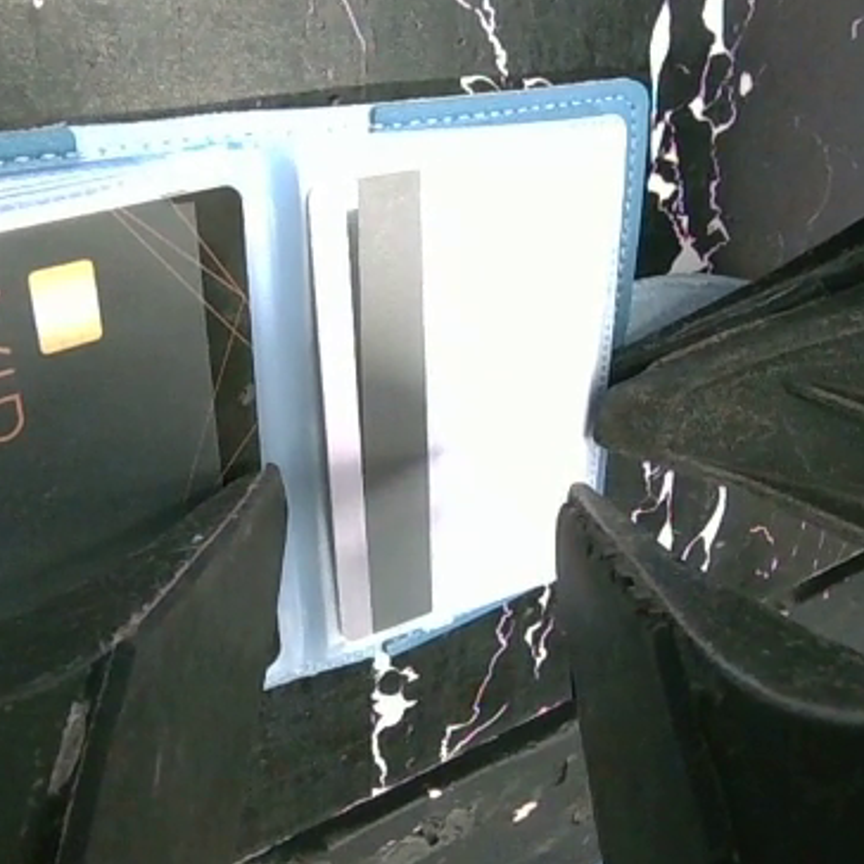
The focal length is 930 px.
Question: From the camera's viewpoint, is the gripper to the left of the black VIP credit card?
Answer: nope

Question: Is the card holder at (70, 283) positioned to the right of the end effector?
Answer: nope

